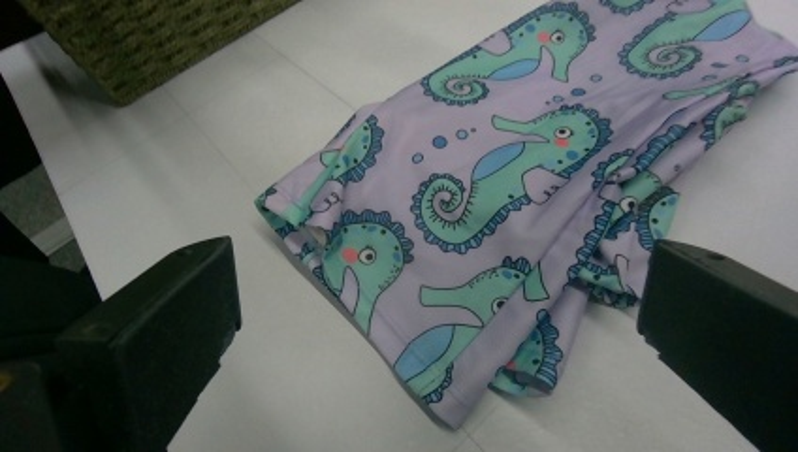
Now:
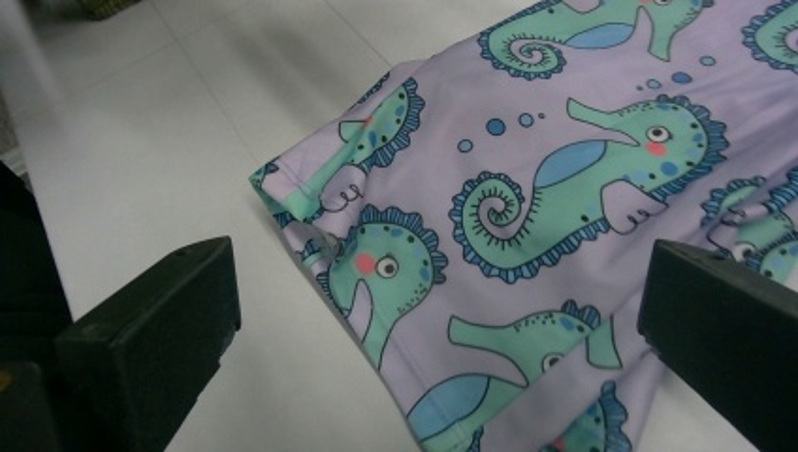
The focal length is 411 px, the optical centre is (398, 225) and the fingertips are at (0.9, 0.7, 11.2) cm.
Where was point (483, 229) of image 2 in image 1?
[437, 216]
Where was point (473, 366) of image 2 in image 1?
[441, 319]
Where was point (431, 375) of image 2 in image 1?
[410, 332]
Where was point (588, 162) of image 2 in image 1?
[511, 158]
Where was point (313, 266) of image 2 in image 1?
[309, 263]
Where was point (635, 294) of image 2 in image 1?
[553, 244]
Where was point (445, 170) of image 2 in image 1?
[404, 177]
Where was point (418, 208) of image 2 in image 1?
[386, 207]
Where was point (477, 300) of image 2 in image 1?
[439, 270]
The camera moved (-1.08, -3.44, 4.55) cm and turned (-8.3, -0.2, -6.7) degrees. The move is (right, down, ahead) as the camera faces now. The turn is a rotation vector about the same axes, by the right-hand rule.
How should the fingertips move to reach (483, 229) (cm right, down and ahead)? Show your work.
Same point in image 1: (437, 216)
Lens distortion: small
Without the rotation = (437, 216) rotated by (8.3, 0.2, 6.7) degrees = (443, 161)
Disparity in y = 161 - 229 = -68 px
Pixels from centre = 161 - 225 = -64 px
Depth = (focal length * move down - pixels from centre * move ahead) / disparity = (411 * (-3.44) - (-64) * 4.55) / (-68) = (-1413.84 - (-291.2)) / (-68) = -1122.64 / (-68) = 16.5 cm
Right of the camera = (x - centre x) * depth / focal length = (483 - 398) * 16.5 / 411 = 3.4 cm
Down from the camera = (y - centre y) * depth / focal length = (229 - 225) * 16.5 / 411 = 0.2 cm
Offset = (right, down, depth) - fingertips = (3.4, 0.2, 16.5) - (0.9, 0.7, 11.2) = (2.5, -0.5, 5.3) cm
Would closing now pinch that exact spot? no
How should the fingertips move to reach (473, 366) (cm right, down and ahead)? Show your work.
Same point in image 1: (441, 319)
Lens distortion: small
Without the rotation = (441, 319) rotated by (8.3, 0.2, 6.7) degrees = (434, 262)
Disparity in y = 262 - 366 = -104 px
Pixels from centre = 262 - 225 = 37 px
Depth = (focal length * move down - pixels from centre * move ahead) / disparity = (411 * (-3.44) - 37 * 4.55) / (-104) = (-1413.84 - 168.35) / (-104) = -1582.19 / (-104) = 15.2 cm
Right of the camera = (x - centre x) * depth / focal length = (473 - 398) * 15.2 / 411 = 2.8 cm
Down from the camera = (y - centre y) * depth / focal length = (366 - 225) * 15.2 / 411 = 5.2 cm
Offset = (right, down, depth) - fingertips = (2.8, 5.2, 15.2) - (0.9, 0.7, 11.2) = (1.9, 4.5, 4.0) cm
Would closing now pinch that exact spot? no
